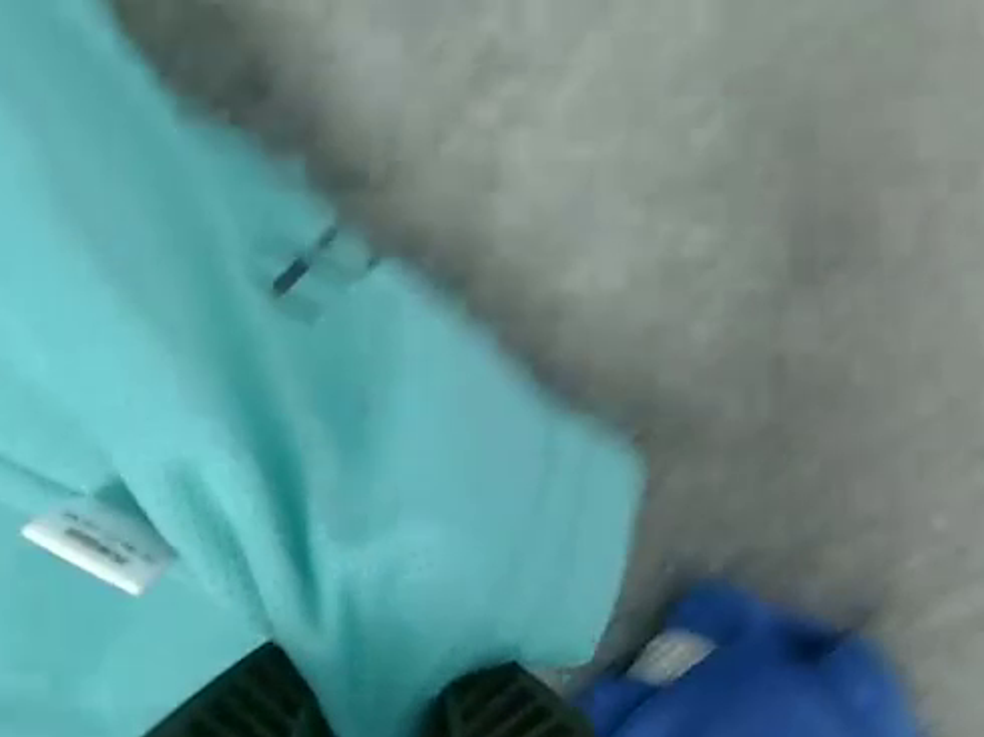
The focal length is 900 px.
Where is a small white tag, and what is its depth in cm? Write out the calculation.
Position in the image: (677, 651)
Edges: (640, 678), (698, 634)
Size in the image = √((698 - 640)² + (678 - 634)²) = 73 px
Physical size ≈ 1.7 cm
Distance from the camera = focal length · physical size / size in the image = 900 · 1.7 / 73 = 21.0 cm
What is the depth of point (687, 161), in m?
0.210
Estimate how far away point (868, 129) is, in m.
0.220
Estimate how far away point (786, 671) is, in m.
0.203
